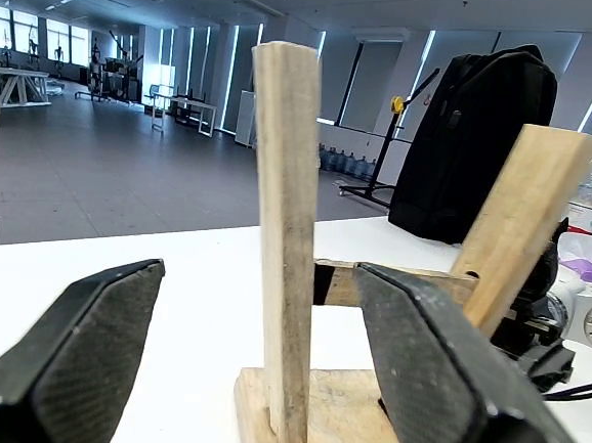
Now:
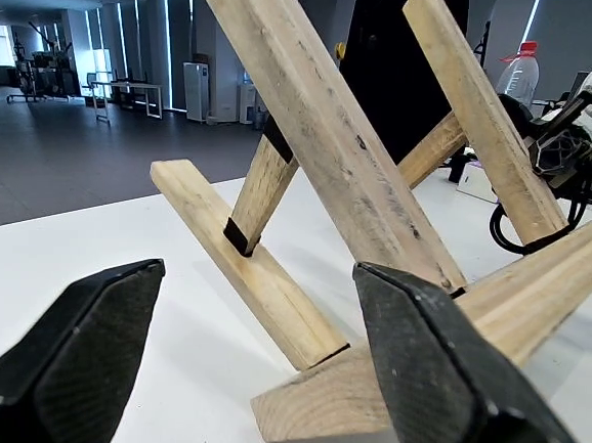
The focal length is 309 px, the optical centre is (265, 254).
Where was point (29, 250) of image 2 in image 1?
hidden
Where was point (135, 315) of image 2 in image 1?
on the gripper
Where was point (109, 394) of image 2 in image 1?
on the gripper
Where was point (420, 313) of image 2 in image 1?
on the gripper
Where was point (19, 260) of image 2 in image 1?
hidden
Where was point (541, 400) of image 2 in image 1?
on the gripper
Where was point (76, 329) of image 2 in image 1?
on the gripper
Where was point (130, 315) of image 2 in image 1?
on the gripper
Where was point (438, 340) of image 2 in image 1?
on the gripper
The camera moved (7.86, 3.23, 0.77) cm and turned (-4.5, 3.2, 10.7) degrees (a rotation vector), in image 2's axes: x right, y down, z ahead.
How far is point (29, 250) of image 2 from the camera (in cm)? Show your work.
Same point in image 1: hidden, so can't triangulate
Estimated depth: about 34.6 cm
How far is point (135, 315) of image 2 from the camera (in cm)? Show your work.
Same point in image 1: it moves with the camera, so can't triangulate
Estimated depth: about 8.4 cm
